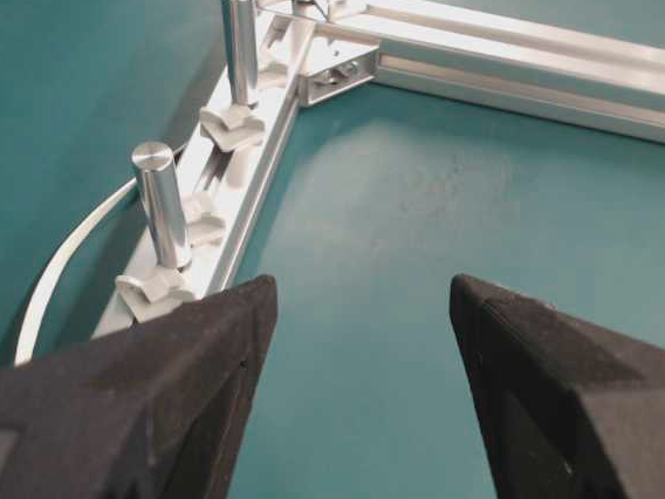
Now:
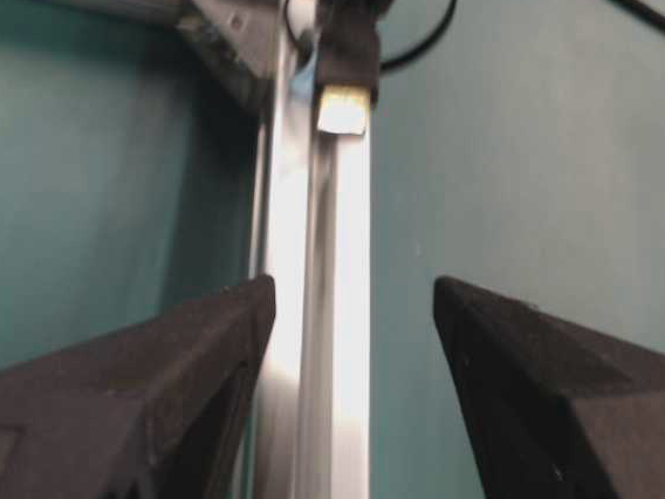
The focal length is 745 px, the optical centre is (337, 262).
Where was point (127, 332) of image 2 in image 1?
on the gripper
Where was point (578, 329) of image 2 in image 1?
on the gripper
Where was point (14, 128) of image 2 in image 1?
[659, 219]
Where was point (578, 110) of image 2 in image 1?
out of view
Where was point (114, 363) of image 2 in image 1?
on the gripper
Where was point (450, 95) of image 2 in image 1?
out of view
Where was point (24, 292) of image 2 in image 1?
out of view
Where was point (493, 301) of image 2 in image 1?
on the gripper
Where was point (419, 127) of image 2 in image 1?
out of view
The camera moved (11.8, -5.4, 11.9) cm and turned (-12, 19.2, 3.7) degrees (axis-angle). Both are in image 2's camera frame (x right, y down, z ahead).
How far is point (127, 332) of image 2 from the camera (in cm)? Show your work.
Match in image 1: it moves with the camera, so can't triangulate
Depth by eye ≈ 11.5 cm
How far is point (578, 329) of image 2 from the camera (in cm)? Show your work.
Match in image 1: it moves with the camera, so can't triangulate
Depth by eye ≈ 12.0 cm
